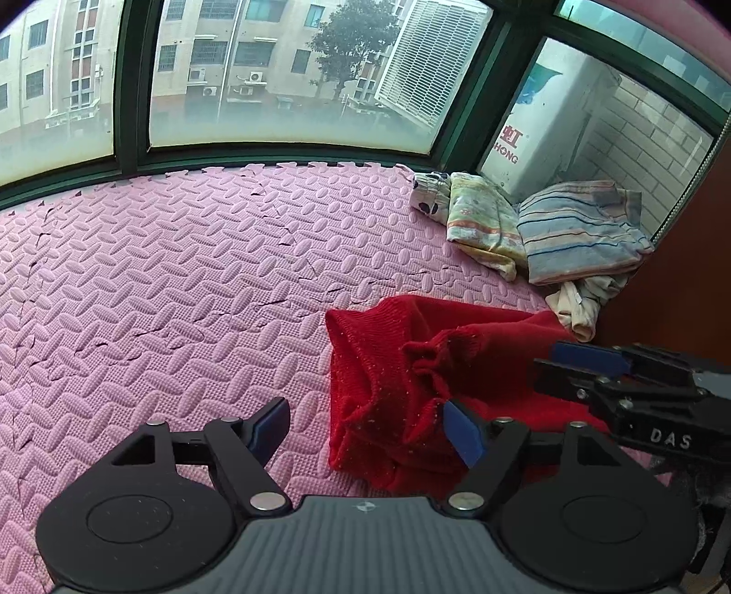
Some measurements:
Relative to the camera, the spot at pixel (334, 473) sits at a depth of 211 mm.
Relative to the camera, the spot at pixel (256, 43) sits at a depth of 348 mm.
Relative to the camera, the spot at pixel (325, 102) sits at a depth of 485 mm.
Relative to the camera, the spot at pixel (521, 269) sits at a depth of 448 mm.
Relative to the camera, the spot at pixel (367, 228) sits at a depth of 418 mm.
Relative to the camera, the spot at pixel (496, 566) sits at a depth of 41 mm.
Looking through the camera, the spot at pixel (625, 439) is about 111 mm away.
